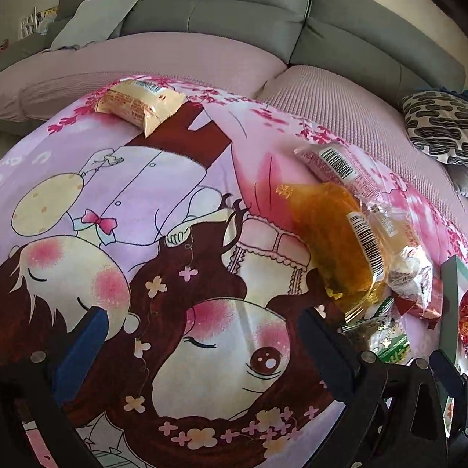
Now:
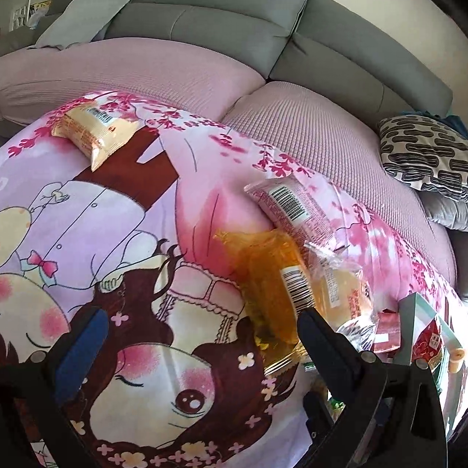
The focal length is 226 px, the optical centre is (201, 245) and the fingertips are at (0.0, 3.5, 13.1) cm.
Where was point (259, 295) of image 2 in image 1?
[324, 246]
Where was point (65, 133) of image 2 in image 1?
[109, 108]
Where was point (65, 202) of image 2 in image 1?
[120, 164]
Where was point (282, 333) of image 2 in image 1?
[353, 281]
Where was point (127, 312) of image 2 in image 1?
[196, 266]
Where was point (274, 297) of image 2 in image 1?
[340, 244]
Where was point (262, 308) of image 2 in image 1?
[329, 258]
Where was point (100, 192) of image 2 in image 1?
[156, 154]
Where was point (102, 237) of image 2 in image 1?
[164, 193]
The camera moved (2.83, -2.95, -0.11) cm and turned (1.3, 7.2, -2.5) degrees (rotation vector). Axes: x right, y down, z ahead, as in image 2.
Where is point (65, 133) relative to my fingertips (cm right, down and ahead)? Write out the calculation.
Match in image 1: (109, 108)
Lens distortion: too large to triangulate
Depth ≈ 18.6 cm
Right of the camera ≈ -14.4 cm
Down from the camera ≈ -11.8 cm
From the fingertips = (right, down, depth) - fingertips = (-14.4, -11.8, 18.6) - (0.0, 3.5, 13.1) = (-14.4, -15.3, 5.5) cm
Between the fingers? no
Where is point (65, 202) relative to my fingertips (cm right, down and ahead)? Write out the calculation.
Match in image 1: (120, 164)
Lens distortion: noticeable, but triangulation still works here
With the camera's turn undone = (120, 164) rotated by (-1.3, -7.2, 2.5) degrees = (91, 161)
Disparity in y = 161 - 202 = -41 px
Pixels from centre = 161 - 245 = -84 px
Depth = (focal length * move down - pixels from centre * move ahead) / disparity = (226 * (-2.95) - (-84) * (-0.11)) / (-41) = (-666.7 - 9.24) / (-41) = -675.94 / (-41) = 16.5 cm
Right of the camera ≈ -11.6 cm
Down from the camera ≈ -3.6 cm
From the fingertips = (right, down, depth) - fingertips = (-11.6, -3.6, 16.5) - (0.0, 3.5, 13.1) = (-11.6, -7.1, 3.4) cm
Between the fingers? no
